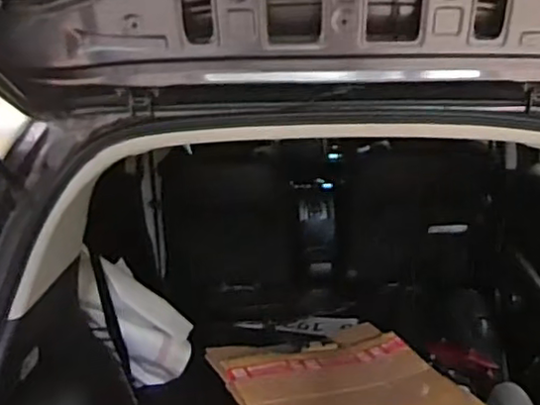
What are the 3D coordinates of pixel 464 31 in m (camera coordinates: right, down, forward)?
(0.320, -0.279, 1.054)

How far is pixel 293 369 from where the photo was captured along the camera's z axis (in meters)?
1.54

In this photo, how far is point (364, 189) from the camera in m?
2.65

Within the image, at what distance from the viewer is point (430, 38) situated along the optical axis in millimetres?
1067

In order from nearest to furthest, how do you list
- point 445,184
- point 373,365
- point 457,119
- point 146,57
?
1. point 146,57
2. point 457,119
3. point 373,365
4. point 445,184

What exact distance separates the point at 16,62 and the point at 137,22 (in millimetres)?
209

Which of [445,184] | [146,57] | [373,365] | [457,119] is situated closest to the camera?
[146,57]

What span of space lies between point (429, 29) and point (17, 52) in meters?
0.66

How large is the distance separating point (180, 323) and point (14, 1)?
0.98 meters

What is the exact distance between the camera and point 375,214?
2643 mm

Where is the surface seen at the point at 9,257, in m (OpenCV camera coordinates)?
(-0.442, 0.097, 1.119)

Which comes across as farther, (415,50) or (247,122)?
(247,122)

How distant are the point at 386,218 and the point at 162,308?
1219mm

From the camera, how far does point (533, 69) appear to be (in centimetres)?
100.2

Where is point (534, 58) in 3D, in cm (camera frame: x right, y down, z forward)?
(41.1, -22.2, 98.7)

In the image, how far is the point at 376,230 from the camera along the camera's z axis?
2642mm

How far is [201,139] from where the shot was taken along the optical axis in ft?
4.22

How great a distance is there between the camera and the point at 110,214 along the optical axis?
94.08 inches

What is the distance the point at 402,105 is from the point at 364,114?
0.258 feet

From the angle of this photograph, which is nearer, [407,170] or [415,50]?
[415,50]

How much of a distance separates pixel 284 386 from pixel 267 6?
852 mm

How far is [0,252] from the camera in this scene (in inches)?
44.30

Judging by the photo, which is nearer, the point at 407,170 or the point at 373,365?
the point at 373,365
